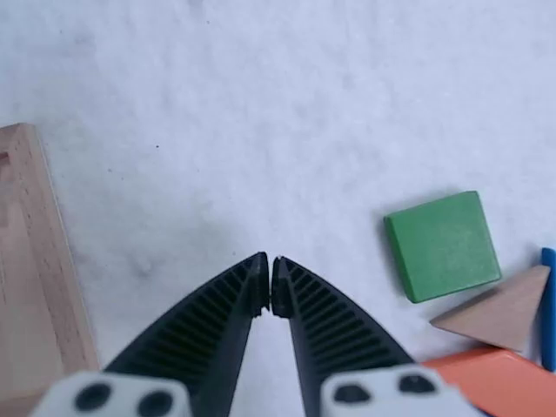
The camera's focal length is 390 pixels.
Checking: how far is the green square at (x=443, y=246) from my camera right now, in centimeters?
Roughly 16.0 cm

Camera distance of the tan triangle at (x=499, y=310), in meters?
Roughly 0.163 m

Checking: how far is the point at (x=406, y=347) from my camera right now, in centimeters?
Roughly 17.3 cm

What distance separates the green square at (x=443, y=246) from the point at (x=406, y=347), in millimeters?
Roughly 47 mm

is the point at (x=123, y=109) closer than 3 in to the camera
No

